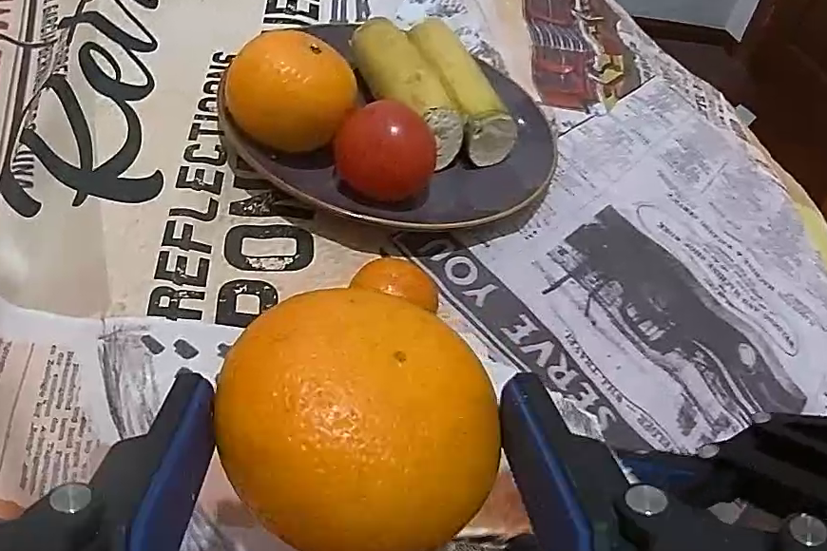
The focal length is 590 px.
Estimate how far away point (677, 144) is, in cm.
37.6
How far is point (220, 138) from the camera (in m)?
0.31
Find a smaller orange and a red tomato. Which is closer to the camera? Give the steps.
Smaller orange: at (394, 275), depth ≈ 23.0 cm
Red tomato: at (384, 146), depth ≈ 26.4 cm
Compare the depths: 23.0 < 26.4
Closer to the camera: smaller orange
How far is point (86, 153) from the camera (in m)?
0.29
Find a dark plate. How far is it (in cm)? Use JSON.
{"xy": [463, 194], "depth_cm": 30.3}
